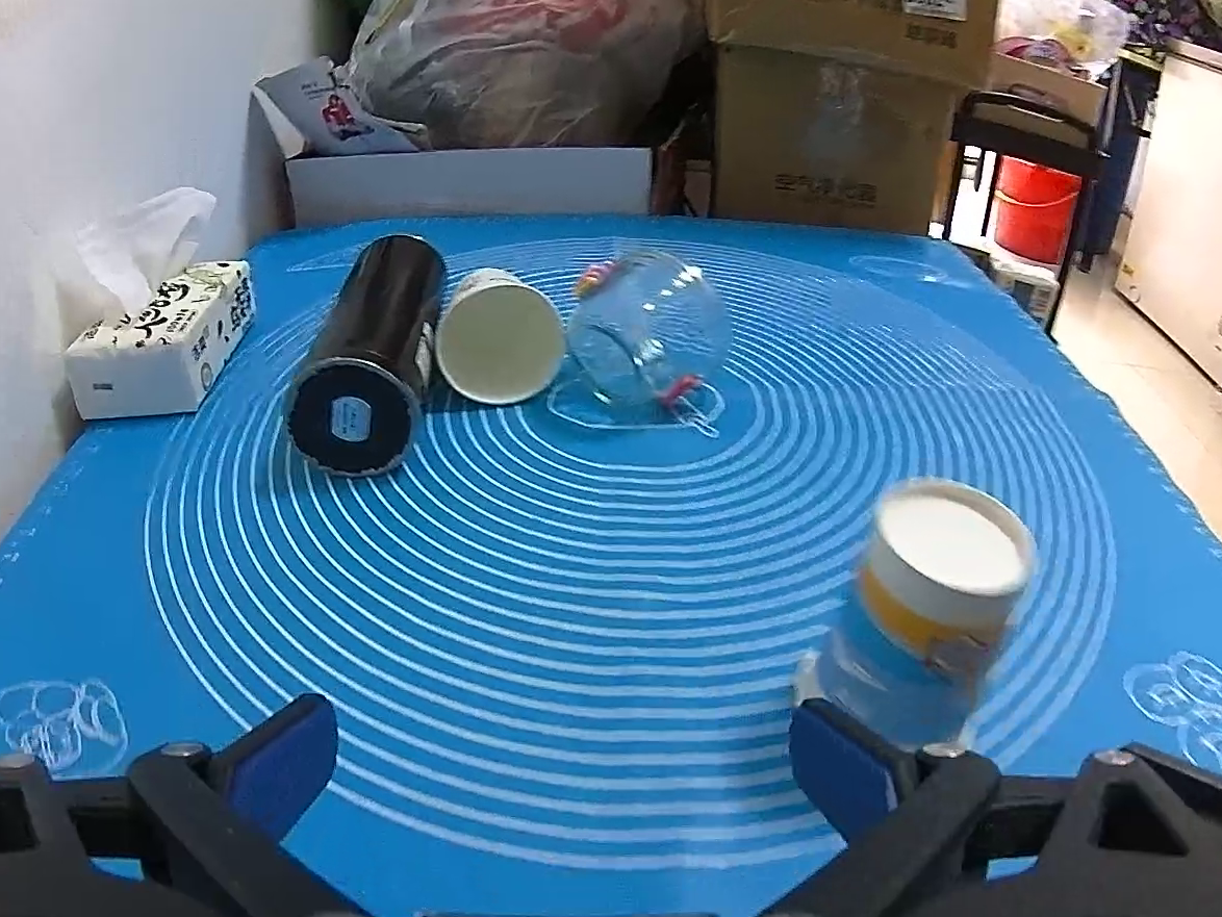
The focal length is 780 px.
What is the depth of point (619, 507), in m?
0.36
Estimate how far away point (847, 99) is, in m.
0.66
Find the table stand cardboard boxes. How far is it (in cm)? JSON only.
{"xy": [846, 40], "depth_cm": 55.3}
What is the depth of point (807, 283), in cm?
57.2
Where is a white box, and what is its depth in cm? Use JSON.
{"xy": [460, 181], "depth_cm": 68.7}
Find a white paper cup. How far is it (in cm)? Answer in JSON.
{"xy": [500, 333], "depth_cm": 41.0}
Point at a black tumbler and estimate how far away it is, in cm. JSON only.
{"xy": [367, 356], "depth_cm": 34.7}
